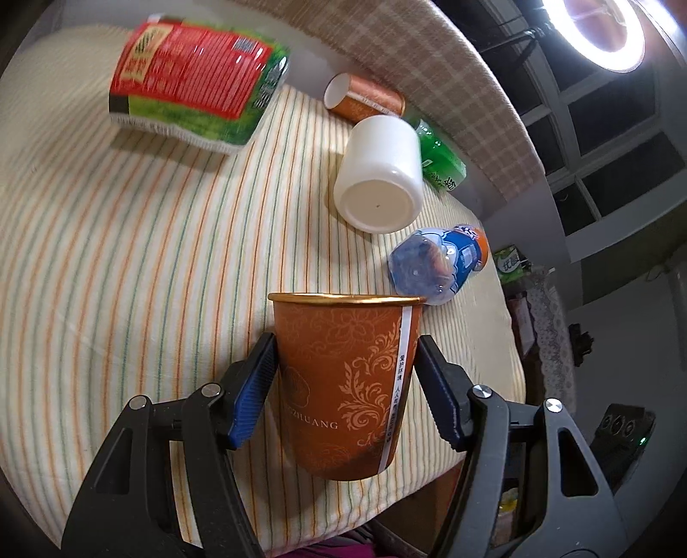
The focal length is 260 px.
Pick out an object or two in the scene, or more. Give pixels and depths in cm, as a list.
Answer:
- orange paper cup [345,382]: 8.6 cm

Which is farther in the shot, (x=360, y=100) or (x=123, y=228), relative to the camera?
(x=360, y=100)

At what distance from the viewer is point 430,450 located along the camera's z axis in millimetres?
186

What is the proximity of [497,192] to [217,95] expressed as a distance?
0.575 metres

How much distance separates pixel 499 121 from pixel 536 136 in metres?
1.306

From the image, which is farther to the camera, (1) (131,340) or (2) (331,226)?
(2) (331,226)

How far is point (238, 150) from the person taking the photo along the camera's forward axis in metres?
0.140

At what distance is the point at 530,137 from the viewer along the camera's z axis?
44.13 inches

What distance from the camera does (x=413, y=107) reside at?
0.322 m

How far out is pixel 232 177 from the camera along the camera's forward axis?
16.0cm

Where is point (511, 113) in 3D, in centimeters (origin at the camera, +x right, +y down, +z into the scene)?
(27.4, -25.9, 31.0)

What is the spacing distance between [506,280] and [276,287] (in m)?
0.810

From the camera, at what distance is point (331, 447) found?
9.0 cm

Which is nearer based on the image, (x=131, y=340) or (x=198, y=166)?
(x=131, y=340)

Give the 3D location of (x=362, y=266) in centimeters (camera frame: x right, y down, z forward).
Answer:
(1.5, -0.4, 21.3)

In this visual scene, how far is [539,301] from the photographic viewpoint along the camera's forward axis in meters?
0.918

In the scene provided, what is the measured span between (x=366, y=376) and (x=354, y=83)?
0.954ft

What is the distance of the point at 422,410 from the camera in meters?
0.198
